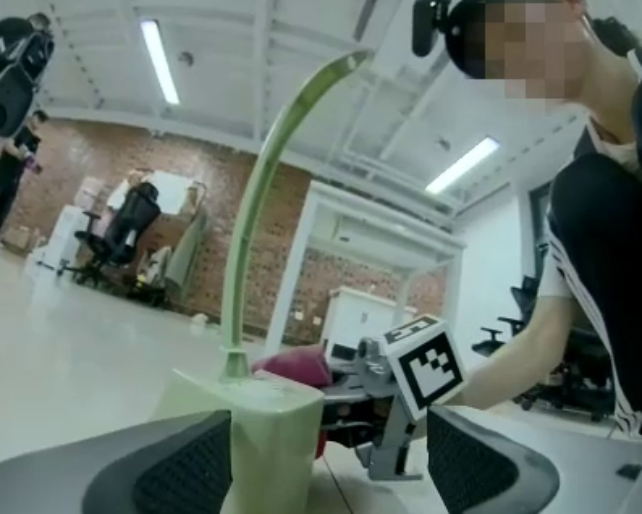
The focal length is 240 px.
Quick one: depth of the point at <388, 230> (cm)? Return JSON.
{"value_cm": 109.1}

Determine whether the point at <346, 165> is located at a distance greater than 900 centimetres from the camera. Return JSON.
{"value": false}

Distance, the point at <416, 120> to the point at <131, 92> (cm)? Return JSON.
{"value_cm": 426.9}

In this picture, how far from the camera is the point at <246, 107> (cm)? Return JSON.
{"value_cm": 320.3}

